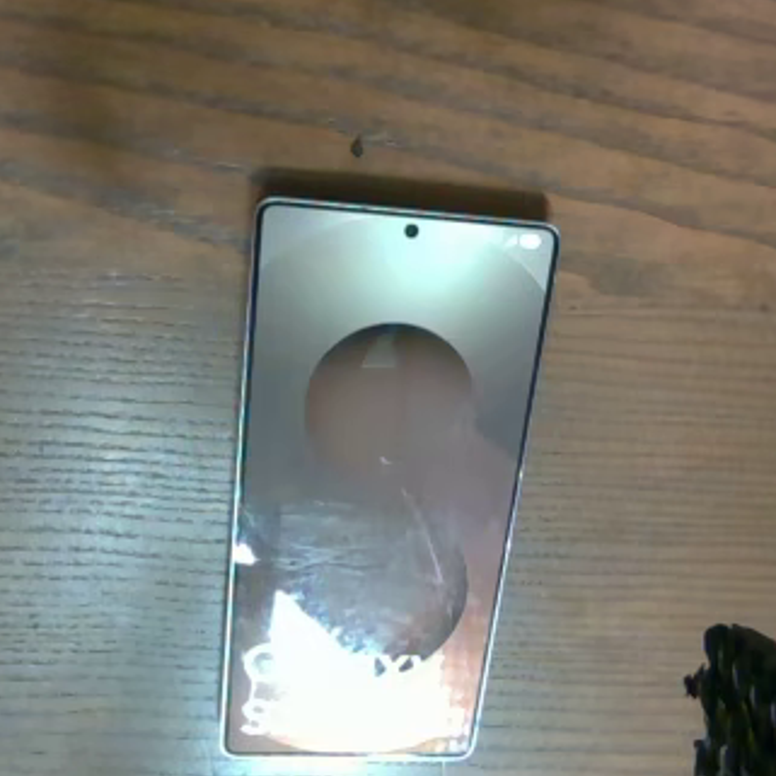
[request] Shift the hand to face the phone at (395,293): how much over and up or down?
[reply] Right: 0.016 m, then up: 0.006 m.
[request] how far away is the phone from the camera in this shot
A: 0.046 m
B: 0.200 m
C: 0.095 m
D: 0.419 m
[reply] B
